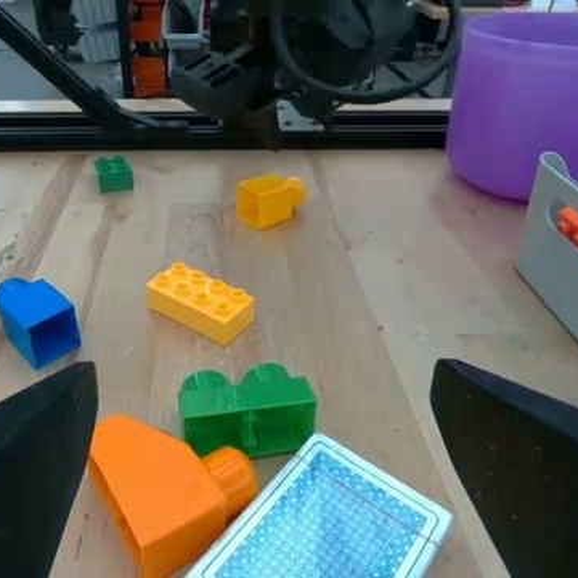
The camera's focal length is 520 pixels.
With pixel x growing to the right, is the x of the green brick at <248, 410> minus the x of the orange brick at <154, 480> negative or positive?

Positive

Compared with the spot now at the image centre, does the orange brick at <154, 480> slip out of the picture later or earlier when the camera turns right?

Earlier

